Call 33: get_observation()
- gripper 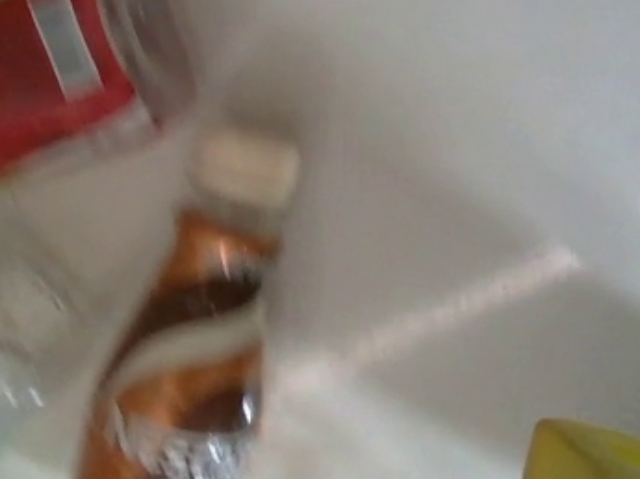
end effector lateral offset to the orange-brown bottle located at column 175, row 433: 2.0 cm left
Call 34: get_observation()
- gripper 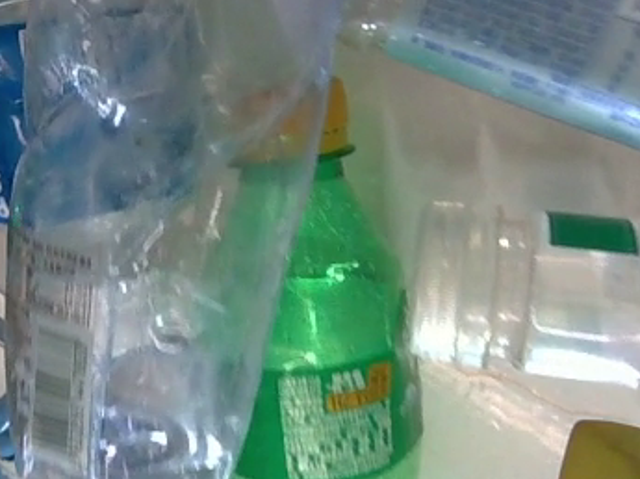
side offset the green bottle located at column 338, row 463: 2.2 cm right
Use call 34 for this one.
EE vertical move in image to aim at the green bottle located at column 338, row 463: down
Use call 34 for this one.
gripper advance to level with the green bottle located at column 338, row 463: 5.5 cm
